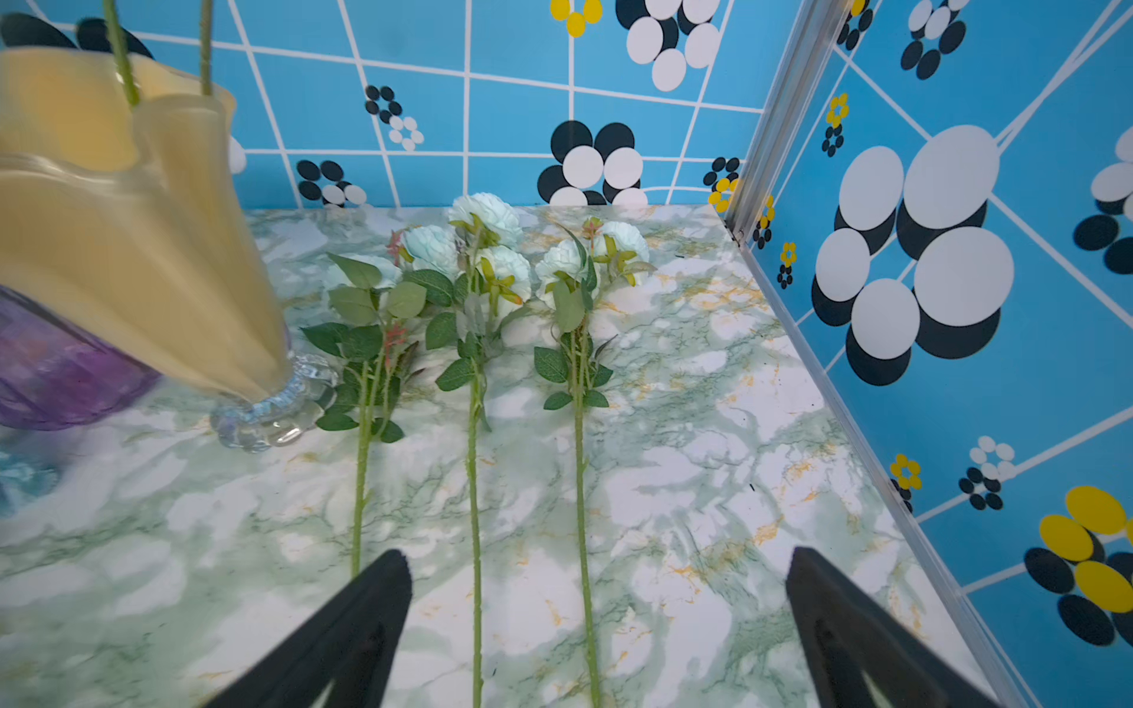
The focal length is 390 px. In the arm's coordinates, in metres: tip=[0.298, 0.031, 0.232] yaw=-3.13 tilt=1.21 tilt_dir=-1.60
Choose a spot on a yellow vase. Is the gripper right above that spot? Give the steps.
Yellow vase: at (127, 244)
Going straight down, the gripper lands at: (556, 673)
Gap right in the picture: about -0.216 m
Gap up in the picture: about 0.128 m
Picture right, in the arm's axes = (cos(yaw), sin(yaw)) = (cos(-3.13), sin(-3.13)) = (-1.000, -0.012)
Picture up, in the arm's axes = (-sin(yaw), cos(yaw)) = (0.012, -1.000)
Move = gap right * picture right + gap up * picture up = -0.216 * (-1.000, -0.012) + 0.128 * (0.012, -1.000) = (0.218, -0.125) m
Target = tip + move = (0.298, 0.031) + (0.218, -0.125) = (0.516, -0.094) m
Distance to move = sqrt(0.218^2 + (-0.125)^2) = 0.251 m
Lined up (within 0.02 m)? 0.251 >= 0.02, so no
